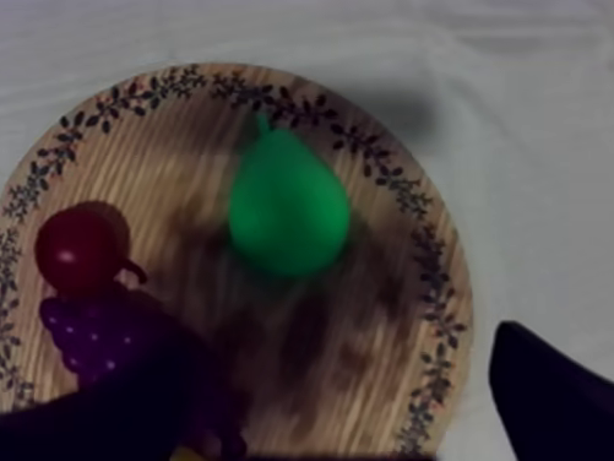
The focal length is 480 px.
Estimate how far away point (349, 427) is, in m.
0.268
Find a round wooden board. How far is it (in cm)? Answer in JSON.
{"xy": [346, 341], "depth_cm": 27.4}
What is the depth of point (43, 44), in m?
0.237
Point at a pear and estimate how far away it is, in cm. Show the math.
Pixel: (289, 210)
Edge pixels: (265, 270), (312, 151)
Apparent size = √((312 − 265)² + (270 − 151)²) = 128 px
True size ≈ 6.4 cm
Distance from the camera = focal length × true size ÷ apparent size = 480 × 6.4 ÷ 128 = 24.0 cm
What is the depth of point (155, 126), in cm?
25.2
